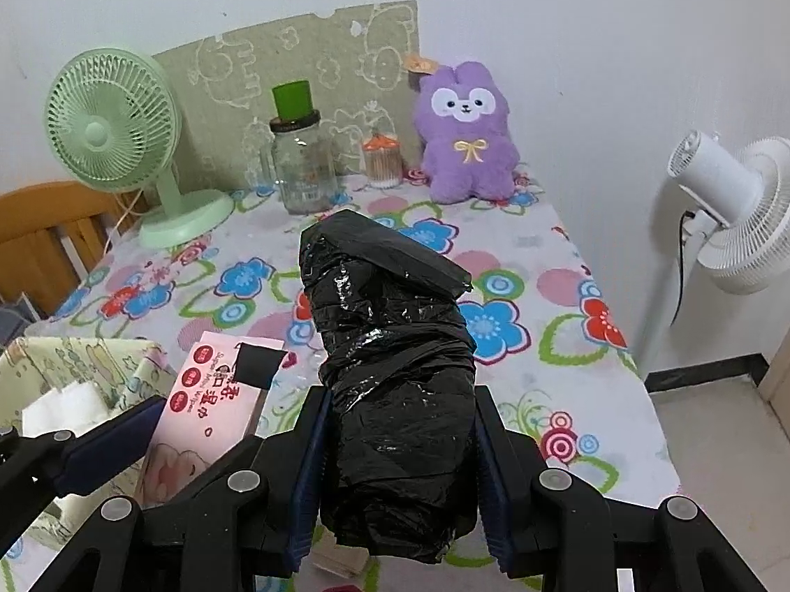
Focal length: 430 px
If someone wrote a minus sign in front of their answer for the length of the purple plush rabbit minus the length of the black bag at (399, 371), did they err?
yes
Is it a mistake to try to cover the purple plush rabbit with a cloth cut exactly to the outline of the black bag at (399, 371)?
yes
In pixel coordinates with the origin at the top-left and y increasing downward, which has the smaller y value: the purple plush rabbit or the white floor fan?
the purple plush rabbit
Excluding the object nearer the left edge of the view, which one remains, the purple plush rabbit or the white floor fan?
the white floor fan
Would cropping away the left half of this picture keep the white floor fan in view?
yes
